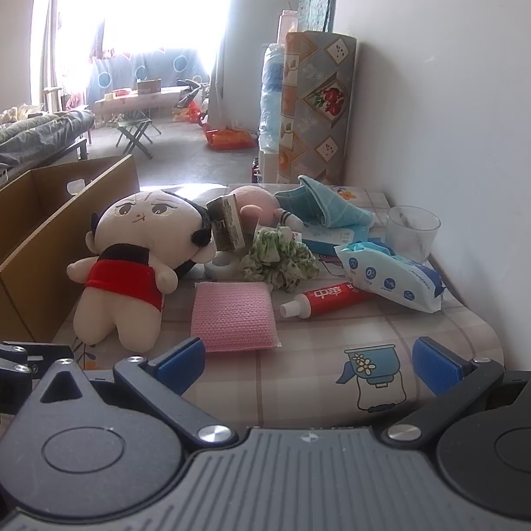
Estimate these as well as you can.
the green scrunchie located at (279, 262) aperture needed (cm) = 8.2
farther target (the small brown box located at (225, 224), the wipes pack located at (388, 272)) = small brown box
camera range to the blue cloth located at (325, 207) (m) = 0.453
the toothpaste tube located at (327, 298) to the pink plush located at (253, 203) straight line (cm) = 17.6
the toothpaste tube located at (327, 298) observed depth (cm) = 35.2
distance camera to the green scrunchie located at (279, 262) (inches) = 15.0
